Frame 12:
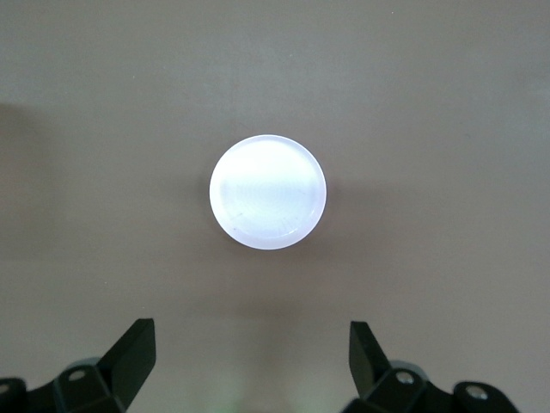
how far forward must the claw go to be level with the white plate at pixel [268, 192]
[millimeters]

~387 millimeters

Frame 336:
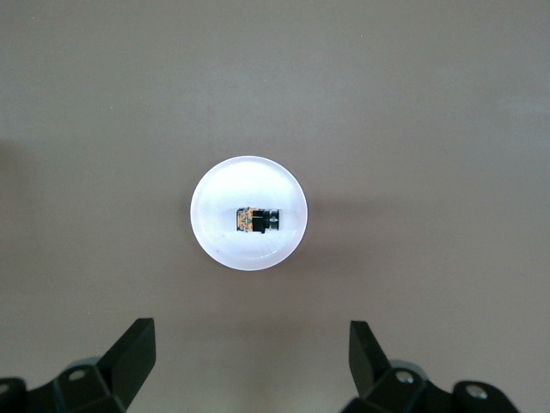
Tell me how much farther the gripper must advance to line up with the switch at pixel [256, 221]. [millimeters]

~356 millimeters

